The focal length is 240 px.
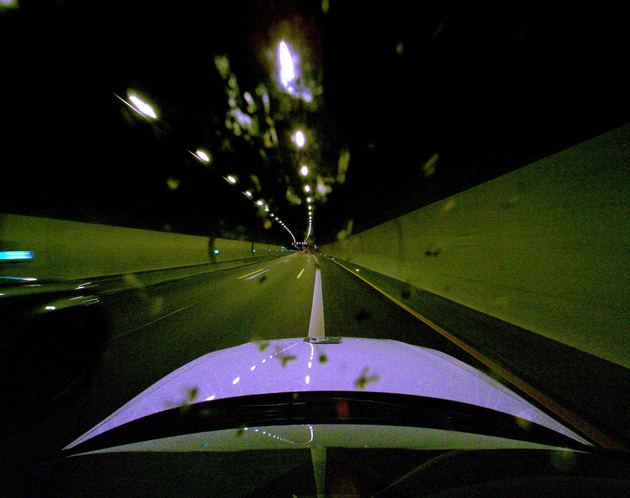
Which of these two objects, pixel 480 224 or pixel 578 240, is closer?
pixel 578 240

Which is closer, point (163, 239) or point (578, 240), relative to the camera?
point (578, 240)

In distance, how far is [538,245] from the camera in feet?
14.2

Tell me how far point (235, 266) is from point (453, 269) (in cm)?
1791

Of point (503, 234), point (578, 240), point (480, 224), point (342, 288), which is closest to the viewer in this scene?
point (578, 240)

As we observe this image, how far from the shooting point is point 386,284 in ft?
33.0

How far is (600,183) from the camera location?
3.28 m

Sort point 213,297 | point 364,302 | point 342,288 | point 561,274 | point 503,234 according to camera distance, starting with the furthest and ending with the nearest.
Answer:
point 342,288 → point 213,297 → point 364,302 → point 503,234 → point 561,274

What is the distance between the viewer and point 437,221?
7780mm

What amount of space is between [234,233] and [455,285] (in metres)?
32.9

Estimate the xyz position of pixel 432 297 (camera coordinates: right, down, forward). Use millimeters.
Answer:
(3514, 1534, 7313)

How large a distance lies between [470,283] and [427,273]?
2445 mm

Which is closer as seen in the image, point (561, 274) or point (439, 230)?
point (561, 274)

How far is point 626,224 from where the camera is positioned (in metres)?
3.08

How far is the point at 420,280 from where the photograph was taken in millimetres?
9075

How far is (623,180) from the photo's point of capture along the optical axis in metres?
3.04

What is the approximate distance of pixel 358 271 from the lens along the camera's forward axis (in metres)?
16.3

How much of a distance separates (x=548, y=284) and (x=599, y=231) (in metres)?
1.11

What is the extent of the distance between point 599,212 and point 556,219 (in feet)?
1.99

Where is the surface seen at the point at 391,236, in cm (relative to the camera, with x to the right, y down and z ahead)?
(396, -62, 1298)

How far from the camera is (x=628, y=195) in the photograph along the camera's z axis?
9.90 feet

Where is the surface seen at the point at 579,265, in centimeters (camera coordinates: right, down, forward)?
(402, 28, 365)

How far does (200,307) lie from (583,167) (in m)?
8.06
